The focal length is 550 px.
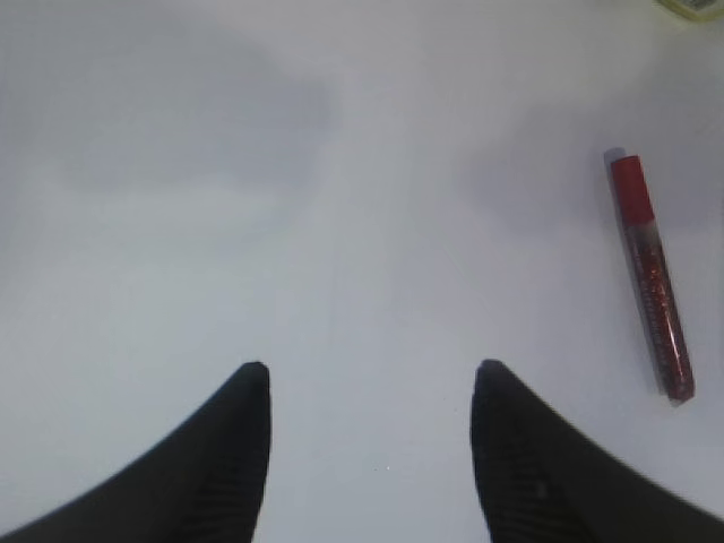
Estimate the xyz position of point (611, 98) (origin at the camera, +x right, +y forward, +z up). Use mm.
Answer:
(123, 276, 76)

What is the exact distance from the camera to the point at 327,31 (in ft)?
0.857

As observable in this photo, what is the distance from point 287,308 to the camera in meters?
0.272

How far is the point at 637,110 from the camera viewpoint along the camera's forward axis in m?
0.278

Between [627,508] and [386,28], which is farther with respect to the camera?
[386,28]

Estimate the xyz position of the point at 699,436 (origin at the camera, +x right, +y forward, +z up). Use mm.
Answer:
(178, 297, -97)

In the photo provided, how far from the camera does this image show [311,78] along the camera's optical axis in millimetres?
263

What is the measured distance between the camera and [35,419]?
0.874 feet

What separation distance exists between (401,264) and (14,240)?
180 millimetres

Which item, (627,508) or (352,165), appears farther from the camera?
(352,165)

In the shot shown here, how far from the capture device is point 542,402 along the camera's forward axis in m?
0.100

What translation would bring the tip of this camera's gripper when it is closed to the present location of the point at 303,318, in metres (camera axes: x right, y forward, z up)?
(-0.031, 0.152, 0.000)

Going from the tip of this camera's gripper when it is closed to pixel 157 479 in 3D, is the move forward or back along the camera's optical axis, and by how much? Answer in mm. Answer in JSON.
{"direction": "back", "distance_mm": 45}

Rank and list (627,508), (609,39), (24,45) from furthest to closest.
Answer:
(609,39), (24,45), (627,508)

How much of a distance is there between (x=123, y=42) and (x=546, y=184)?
21.0 cm

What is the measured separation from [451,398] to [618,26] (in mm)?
201

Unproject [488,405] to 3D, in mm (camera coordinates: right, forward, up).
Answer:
(24, 107, -29)

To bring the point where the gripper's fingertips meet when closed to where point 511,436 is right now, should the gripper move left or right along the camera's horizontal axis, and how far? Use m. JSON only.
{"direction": "right", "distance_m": 0.023}

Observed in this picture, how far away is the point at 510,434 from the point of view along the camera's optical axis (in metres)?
0.094

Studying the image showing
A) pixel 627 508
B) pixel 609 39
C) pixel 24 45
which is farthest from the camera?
pixel 609 39

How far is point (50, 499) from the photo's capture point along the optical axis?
0.887 ft

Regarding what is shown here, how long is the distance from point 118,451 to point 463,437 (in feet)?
0.557

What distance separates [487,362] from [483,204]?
7.9cm

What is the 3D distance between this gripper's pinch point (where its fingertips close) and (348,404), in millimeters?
164

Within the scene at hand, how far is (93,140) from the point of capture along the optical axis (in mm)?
257

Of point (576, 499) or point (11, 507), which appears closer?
point (576, 499)

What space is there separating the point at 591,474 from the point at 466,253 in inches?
8.01
